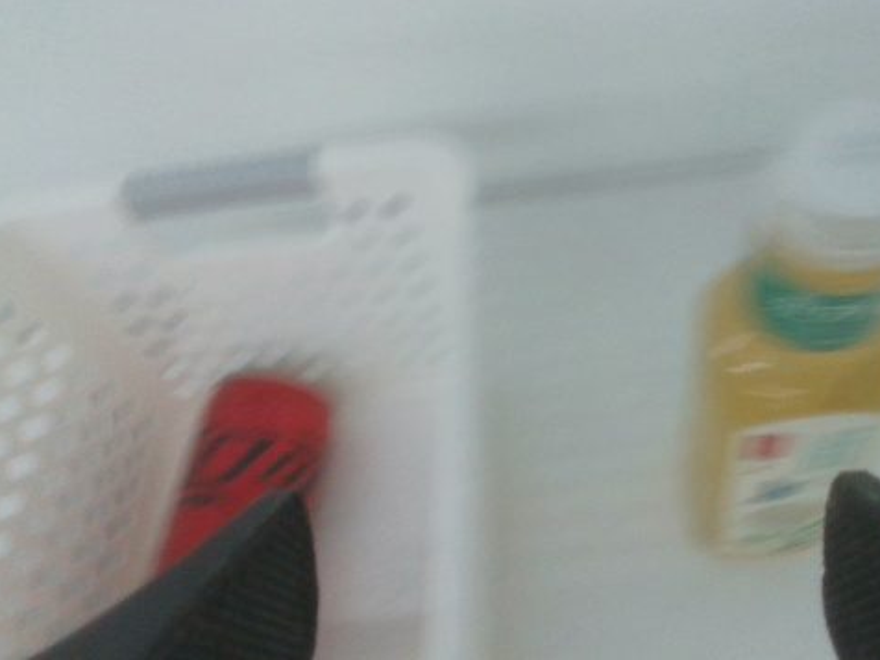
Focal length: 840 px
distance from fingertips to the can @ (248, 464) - 10.7 inches
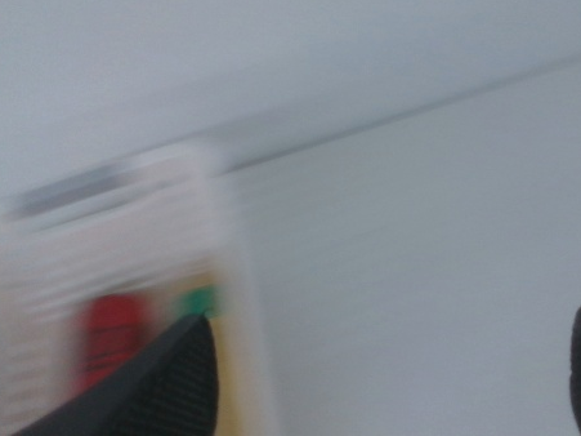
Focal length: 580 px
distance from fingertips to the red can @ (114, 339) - 15.1 inches
